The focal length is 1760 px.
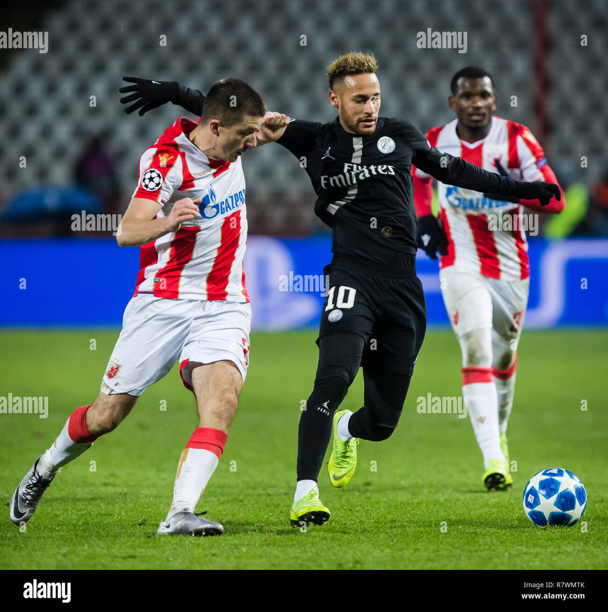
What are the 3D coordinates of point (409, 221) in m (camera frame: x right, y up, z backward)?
(0.53, 0.42, -8.73)

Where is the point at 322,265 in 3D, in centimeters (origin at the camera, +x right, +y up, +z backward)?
(24, 53, -2328)

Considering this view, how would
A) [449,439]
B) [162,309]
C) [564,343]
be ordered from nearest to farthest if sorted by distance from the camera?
[162,309] → [449,439] → [564,343]

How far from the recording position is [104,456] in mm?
12102

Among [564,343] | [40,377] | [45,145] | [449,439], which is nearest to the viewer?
[449,439]

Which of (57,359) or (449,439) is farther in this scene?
(57,359)

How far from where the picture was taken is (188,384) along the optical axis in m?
8.20

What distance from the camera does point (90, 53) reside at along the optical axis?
3409 centimetres

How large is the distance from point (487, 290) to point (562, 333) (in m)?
13.6

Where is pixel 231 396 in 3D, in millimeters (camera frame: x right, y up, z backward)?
(-318, -398, -7730)

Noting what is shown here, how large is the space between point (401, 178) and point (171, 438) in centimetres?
521

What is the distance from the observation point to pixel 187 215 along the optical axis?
285 inches

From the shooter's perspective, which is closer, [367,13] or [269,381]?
[269,381]

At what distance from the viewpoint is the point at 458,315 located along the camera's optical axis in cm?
1116

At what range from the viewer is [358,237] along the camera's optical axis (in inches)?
336

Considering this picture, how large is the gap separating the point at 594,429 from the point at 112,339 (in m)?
9.74

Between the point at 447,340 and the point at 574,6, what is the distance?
1123cm

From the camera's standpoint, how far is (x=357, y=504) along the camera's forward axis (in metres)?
9.27

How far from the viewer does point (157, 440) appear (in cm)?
1319

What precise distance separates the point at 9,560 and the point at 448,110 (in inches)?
1024

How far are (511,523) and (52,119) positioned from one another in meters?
25.9

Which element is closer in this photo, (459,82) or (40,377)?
(459,82)

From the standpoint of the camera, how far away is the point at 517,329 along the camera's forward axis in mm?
11680
